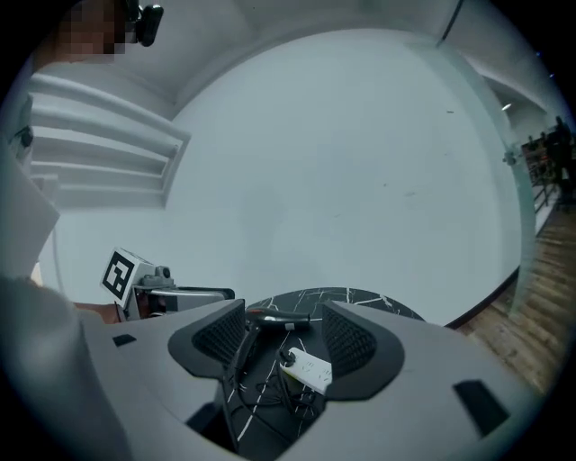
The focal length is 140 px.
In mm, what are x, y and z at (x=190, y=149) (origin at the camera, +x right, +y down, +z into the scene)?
(-739, -631, 818)

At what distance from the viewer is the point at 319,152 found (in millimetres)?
604

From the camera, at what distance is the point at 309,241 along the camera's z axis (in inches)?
25.82

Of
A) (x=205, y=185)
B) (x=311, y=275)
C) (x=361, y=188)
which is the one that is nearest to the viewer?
(x=361, y=188)

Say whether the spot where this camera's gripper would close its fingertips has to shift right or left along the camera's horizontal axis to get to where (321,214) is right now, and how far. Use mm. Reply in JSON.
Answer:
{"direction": "right", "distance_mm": 172}

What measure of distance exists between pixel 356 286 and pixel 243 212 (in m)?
0.717

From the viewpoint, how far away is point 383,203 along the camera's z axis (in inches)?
21.34

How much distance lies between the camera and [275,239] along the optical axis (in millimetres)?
703

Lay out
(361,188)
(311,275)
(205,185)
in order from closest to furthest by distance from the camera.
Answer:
1. (361,188)
2. (311,275)
3. (205,185)

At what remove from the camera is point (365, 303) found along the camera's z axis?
1.221ft

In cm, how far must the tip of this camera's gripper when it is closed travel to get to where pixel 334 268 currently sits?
58.7

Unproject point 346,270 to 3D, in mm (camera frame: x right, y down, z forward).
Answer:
(290, 185, 612)

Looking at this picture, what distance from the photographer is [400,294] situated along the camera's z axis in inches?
21.21

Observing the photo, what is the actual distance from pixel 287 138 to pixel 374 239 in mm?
672

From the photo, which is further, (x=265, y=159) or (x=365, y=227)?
(x=265, y=159)

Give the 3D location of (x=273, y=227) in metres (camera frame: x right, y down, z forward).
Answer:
(-0.071, -0.026, 0.701)

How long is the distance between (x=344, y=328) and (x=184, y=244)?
3.883ft

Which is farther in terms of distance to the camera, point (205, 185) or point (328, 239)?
point (205, 185)

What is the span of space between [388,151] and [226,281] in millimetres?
1177

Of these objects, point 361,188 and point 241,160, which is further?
point 241,160

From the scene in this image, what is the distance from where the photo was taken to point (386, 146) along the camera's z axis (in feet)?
1.663

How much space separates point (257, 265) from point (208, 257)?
0.387m

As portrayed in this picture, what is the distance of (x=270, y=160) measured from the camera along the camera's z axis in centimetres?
67.5

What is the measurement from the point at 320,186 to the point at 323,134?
279mm

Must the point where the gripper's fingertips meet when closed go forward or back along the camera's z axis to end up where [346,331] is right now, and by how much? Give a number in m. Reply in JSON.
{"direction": "back", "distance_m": 0.049}

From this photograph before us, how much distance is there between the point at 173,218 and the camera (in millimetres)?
918

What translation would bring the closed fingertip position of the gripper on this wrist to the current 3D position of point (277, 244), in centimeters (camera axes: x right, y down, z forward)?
(-4.1, 1.1, 59.6)
